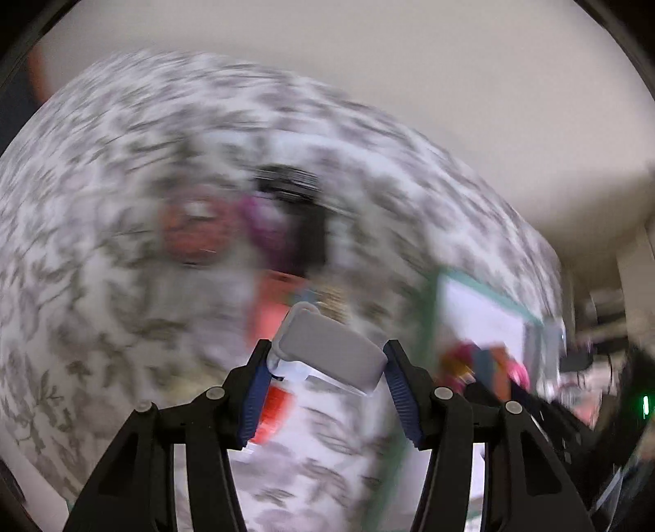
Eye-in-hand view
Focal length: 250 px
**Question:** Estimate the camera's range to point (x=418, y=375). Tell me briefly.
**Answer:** Point (x=418, y=375) appears at a camera distance of 8.5 cm.

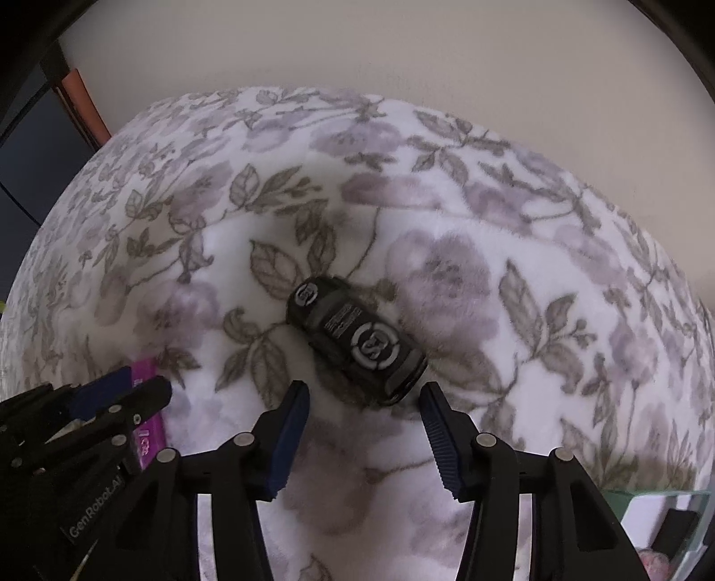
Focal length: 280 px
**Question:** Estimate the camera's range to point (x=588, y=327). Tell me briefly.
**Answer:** Point (x=588, y=327) appears at a camera distance of 13.1 cm.

